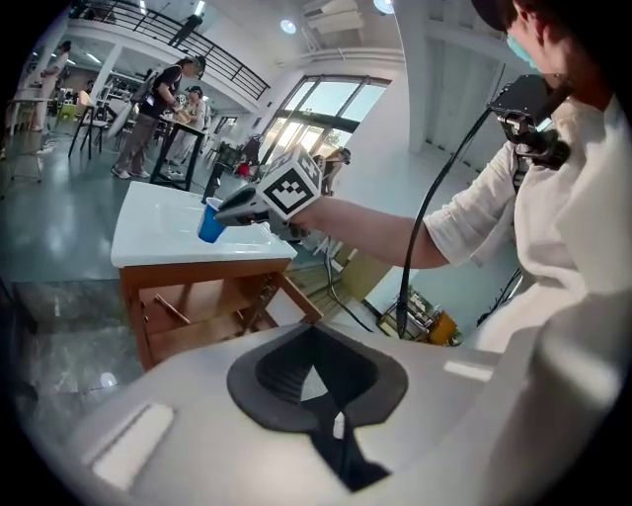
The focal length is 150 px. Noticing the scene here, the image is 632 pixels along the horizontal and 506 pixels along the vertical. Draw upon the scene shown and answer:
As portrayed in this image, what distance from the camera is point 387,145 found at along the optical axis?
215.2cm

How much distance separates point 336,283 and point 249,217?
214.3 centimetres

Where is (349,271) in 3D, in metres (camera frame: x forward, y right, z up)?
(2.473, 0.592, -0.343)

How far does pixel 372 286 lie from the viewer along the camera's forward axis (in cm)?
228.6

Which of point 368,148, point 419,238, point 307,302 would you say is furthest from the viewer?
point 368,148

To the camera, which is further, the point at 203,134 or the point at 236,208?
the point at 203,134

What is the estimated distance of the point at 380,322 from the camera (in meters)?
2.072

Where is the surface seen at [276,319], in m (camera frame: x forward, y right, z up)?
(0.679, -0.186, -0.336)

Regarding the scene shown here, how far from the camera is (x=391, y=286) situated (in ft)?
7.151

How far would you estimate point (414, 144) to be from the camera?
1.786m

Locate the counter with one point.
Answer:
[159,231]

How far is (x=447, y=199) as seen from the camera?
5.791 ft

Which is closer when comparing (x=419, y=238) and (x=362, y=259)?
(x=419, y=238)

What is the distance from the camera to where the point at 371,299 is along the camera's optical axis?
2.322 metres

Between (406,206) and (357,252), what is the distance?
1084mm

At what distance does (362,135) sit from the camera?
2.349m

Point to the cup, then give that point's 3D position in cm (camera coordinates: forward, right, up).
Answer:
(211, 222), at (24.6, -19.2, 5.3)

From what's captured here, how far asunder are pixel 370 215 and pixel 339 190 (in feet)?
8.495

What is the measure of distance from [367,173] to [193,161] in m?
2.586
